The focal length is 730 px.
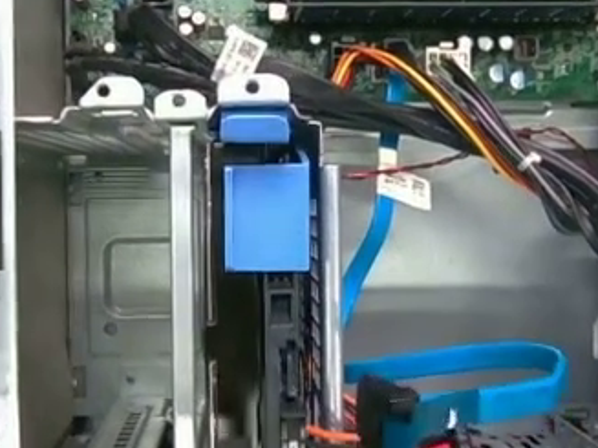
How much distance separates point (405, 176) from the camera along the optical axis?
281mm

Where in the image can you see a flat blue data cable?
(522, 395)

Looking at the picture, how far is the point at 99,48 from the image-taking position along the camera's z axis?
0.999ft

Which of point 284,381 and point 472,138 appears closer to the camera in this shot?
point 284,381

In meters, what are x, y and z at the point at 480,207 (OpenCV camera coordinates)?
(0.085, -0.008, 0.348)

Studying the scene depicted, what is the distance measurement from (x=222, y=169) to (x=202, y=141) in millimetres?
10

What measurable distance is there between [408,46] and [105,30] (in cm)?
13.1

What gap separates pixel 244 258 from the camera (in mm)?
179

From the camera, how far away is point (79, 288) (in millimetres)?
325

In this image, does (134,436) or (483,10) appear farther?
(483,10)

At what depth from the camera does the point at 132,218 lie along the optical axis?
326 millimetres

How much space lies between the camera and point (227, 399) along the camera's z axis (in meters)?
0.185

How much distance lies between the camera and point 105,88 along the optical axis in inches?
6.98

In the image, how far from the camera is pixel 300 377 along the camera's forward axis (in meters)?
0.188

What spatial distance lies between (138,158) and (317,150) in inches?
5.97

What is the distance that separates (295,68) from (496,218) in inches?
5.74

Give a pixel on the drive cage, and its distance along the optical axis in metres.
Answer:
(128, 277), 0.327 metres

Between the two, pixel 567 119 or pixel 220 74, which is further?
pixel 567 119

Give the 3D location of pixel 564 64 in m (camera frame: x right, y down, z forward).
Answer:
(0.119, -0.072, 0.329)
